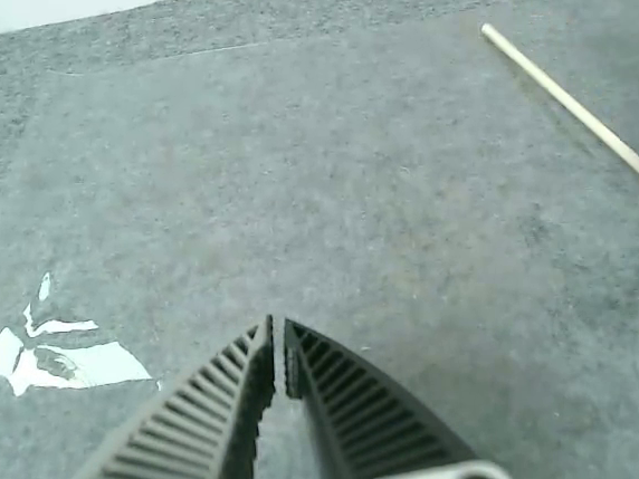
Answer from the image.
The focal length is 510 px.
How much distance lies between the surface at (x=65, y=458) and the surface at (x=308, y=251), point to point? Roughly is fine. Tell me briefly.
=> Best guess: 0.12 metres.
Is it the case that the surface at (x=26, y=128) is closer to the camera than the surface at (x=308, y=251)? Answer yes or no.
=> no
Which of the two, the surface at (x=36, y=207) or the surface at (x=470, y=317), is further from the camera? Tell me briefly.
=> That would be the surface at (x=36, y=207).
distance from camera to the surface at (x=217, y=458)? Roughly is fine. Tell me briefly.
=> Approximately 0.08 metres.
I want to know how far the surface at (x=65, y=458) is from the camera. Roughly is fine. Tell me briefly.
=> It's roughly 0.18 metres from the lens.
